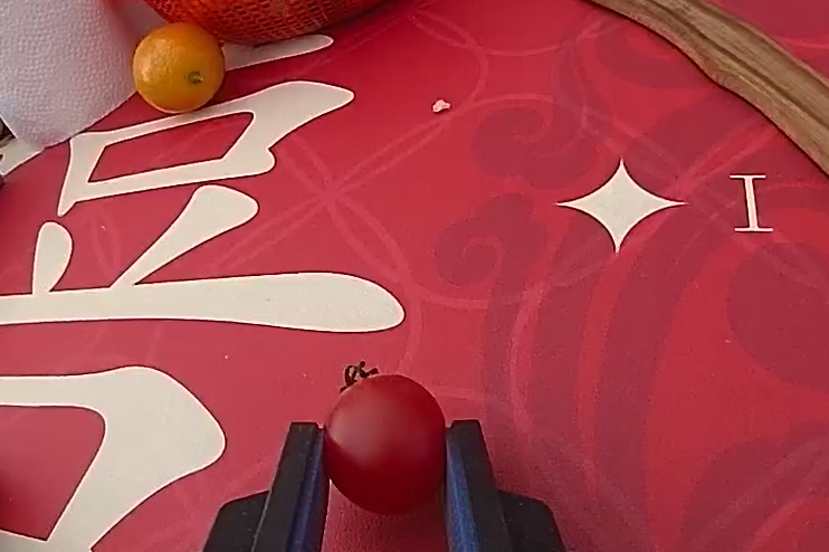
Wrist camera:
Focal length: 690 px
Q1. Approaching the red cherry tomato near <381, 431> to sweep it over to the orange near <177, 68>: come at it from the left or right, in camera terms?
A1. right

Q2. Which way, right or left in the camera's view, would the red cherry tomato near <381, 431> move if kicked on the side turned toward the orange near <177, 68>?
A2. right

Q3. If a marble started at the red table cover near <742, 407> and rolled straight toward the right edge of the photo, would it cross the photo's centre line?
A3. no

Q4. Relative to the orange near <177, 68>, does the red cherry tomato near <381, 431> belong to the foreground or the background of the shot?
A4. the foreground

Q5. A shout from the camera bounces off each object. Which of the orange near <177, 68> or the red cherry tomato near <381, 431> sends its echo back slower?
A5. the orange

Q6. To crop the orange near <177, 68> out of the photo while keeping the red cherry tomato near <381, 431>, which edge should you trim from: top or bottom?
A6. top

